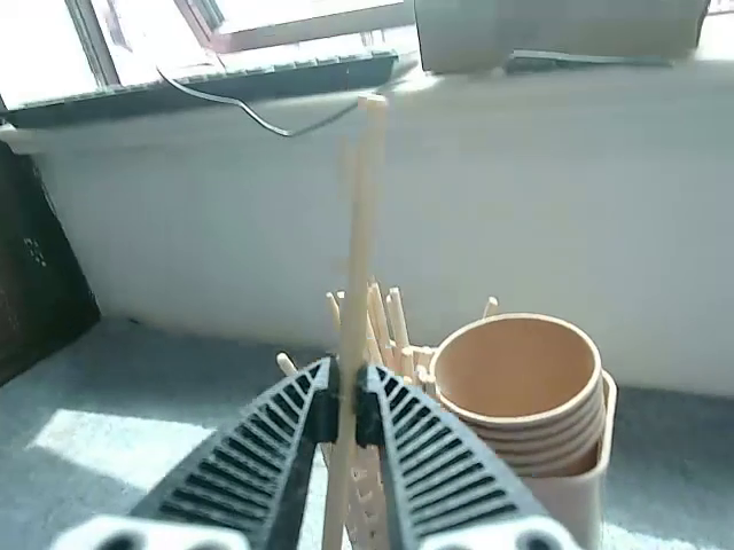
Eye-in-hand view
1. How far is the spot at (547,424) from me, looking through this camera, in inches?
roughly 8.1 inches
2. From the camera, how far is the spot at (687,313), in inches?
roughly 16.7 inches
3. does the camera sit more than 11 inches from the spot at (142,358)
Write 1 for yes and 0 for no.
1
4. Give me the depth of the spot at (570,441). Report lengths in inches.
roughly 8.4 inches
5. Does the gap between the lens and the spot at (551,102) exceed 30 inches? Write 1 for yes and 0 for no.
0
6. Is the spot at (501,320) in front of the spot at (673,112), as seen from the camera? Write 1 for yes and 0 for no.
1
